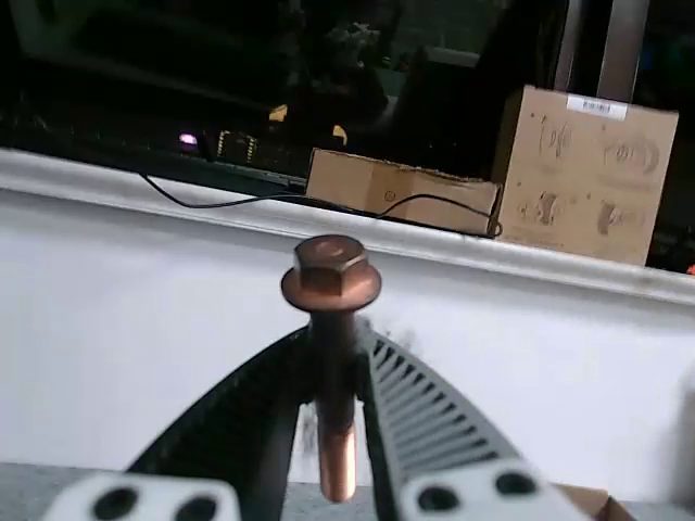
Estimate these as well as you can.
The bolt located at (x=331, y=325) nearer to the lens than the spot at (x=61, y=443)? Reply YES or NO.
YES.
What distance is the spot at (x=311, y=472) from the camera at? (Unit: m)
Approximately 0.485m.
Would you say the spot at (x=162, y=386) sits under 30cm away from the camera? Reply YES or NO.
NO.
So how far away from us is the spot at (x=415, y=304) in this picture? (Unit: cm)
Depth: 50.0cm.
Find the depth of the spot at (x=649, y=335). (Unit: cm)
About 55.8cm from the camera.
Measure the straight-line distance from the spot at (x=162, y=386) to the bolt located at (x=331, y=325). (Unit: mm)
Roughly 393mm.
